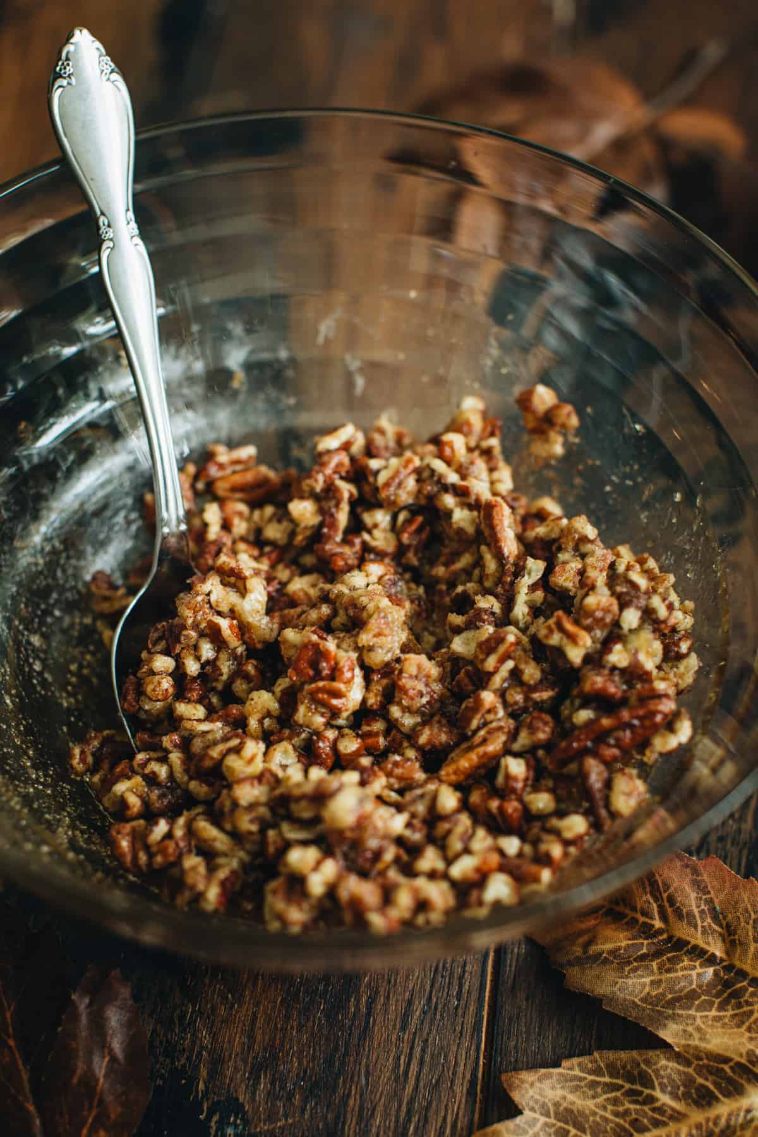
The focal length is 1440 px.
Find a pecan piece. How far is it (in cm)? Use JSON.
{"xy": [616, 729], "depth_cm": 28.6}
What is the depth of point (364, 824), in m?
0.272
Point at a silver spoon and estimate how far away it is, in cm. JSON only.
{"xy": [134, 312], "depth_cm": 32.2}
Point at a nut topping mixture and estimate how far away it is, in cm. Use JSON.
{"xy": [389, 686], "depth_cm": 30.3}
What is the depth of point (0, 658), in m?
0.328
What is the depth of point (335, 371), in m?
0.380
